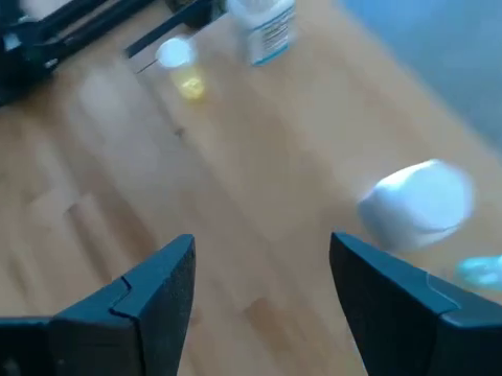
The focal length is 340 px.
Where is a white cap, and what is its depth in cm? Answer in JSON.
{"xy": [177, 52], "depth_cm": 26.7}
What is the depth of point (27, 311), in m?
0.44
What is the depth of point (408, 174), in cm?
20.0
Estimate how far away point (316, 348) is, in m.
0.39
